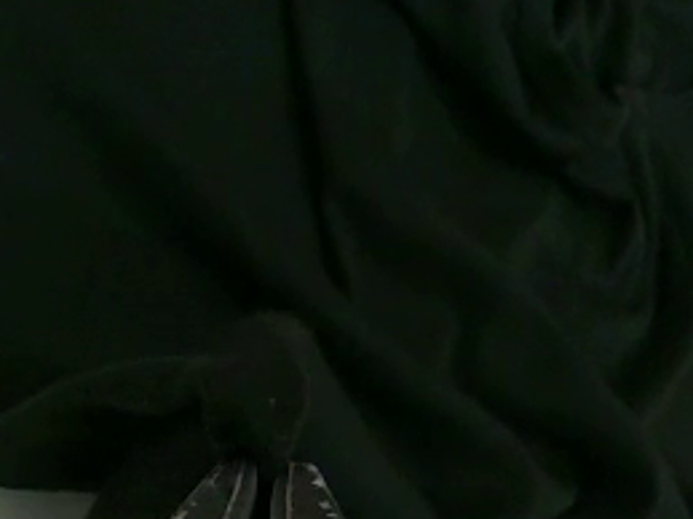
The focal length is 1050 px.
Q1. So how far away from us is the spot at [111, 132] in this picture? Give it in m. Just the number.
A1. 0.266

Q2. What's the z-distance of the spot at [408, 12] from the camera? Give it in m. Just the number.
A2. 0.344

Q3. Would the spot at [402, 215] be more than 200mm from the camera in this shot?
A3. yep

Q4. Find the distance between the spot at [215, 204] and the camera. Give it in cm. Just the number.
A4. 28.2

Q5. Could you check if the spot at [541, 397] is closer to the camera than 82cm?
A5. yep

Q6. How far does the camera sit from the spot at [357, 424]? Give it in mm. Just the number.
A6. 294

